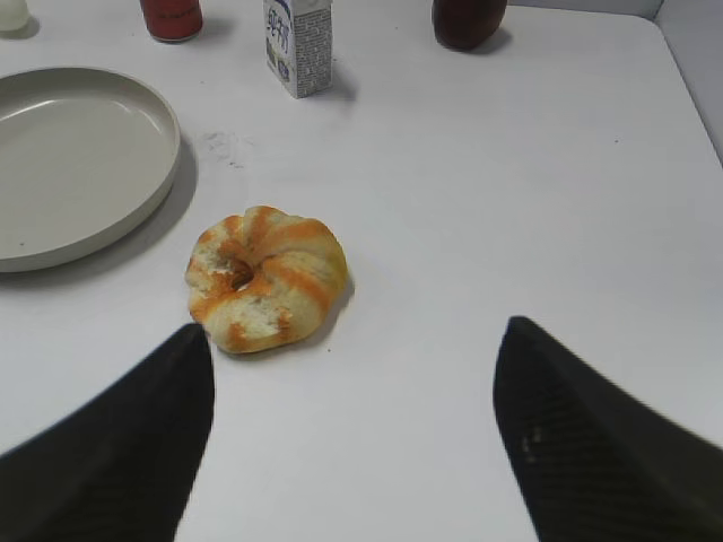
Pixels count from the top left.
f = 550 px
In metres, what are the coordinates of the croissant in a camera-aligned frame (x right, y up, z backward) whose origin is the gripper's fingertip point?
(-0.057, 0.008, -0.215)
